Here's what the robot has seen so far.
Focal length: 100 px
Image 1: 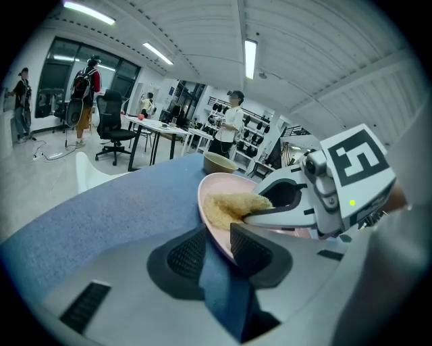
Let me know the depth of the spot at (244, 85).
9 feet

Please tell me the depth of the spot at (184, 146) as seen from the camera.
7 feet

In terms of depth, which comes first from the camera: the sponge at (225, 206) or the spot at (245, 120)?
The sponge at (225, 206)

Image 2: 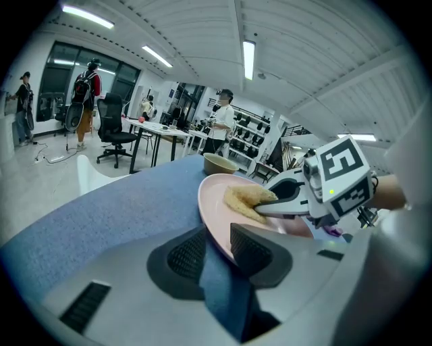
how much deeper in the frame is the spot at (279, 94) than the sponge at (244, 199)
7 feet

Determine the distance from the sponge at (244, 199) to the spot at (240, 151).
11 feet

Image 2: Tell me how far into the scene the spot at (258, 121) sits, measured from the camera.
9 feet

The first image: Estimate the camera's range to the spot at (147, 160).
6 feet

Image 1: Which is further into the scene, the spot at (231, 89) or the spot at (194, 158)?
The spot at (231, 89)

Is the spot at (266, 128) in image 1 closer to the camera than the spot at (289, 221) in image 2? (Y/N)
N

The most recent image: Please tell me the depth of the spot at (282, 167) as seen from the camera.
17 feet

